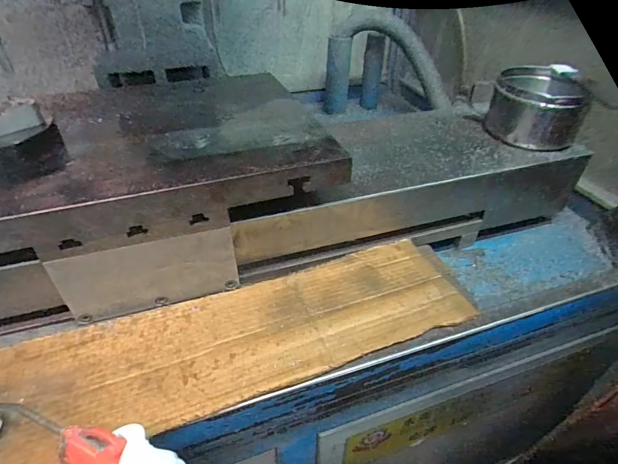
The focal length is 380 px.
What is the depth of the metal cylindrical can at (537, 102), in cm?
61.5
